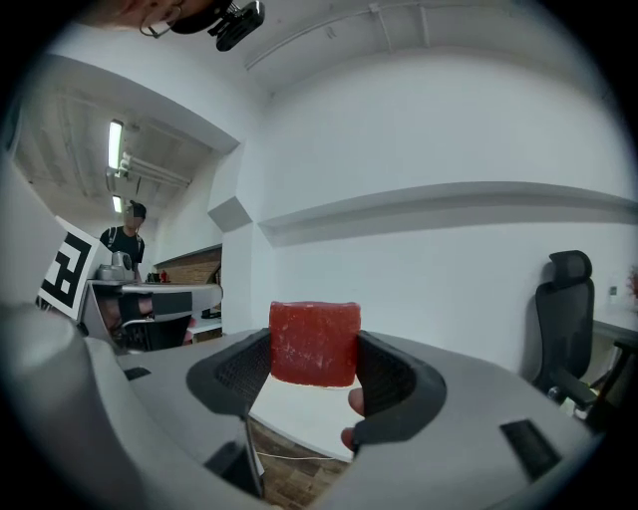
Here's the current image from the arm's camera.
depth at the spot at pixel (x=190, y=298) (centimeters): 12.2
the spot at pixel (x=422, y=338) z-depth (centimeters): 58.7
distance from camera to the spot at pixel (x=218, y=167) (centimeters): 103.0
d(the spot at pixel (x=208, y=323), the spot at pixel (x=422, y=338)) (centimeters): 142.4
